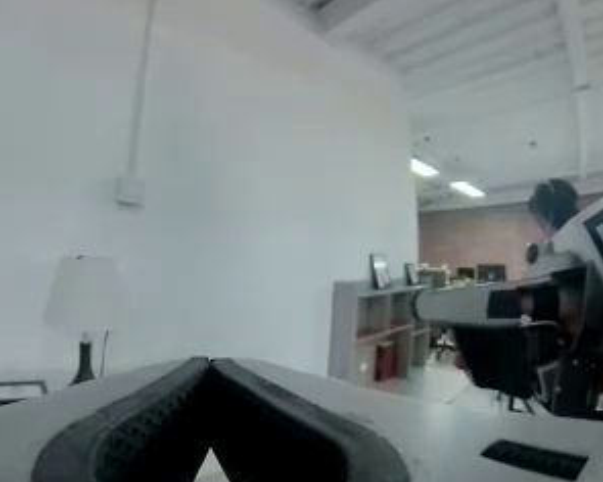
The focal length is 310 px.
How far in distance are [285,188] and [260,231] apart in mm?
238

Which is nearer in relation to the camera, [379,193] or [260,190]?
[260,190]

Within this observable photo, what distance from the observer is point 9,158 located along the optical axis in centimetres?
60.7

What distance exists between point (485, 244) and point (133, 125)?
521.8 cm

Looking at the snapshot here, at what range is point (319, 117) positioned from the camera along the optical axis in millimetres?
1560

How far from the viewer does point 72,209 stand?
2.476 feet

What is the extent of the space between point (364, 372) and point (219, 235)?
1222mm

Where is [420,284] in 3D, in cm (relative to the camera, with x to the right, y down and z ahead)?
(79.6, 29.5, 214.2)

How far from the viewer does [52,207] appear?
2.328ft

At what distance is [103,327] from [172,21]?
1.161 metres

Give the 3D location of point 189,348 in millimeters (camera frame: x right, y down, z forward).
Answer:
(-386, 398, 1045)

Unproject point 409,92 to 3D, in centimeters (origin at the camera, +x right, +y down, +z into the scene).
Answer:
(100.7, -126.3, 262.4)

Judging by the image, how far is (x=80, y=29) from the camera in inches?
28.57

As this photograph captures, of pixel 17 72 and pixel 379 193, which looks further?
pixel 379 193

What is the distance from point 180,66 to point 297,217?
82.0 cm

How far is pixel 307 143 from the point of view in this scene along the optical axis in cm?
148.6

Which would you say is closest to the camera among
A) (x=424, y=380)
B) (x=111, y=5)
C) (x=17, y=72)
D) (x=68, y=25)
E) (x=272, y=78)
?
(x=17, y=72)

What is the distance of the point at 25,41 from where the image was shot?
0.599 metres

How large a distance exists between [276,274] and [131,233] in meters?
0.644

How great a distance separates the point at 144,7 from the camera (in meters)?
0.886

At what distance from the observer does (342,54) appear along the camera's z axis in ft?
5.783

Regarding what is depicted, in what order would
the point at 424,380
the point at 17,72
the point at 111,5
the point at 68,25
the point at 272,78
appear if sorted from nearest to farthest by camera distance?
the point at 17,72 < the point at 68,25 < the point at 111,5 < the point at 272,78 < the point at 424,380

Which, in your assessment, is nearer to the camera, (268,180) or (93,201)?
(93,201)
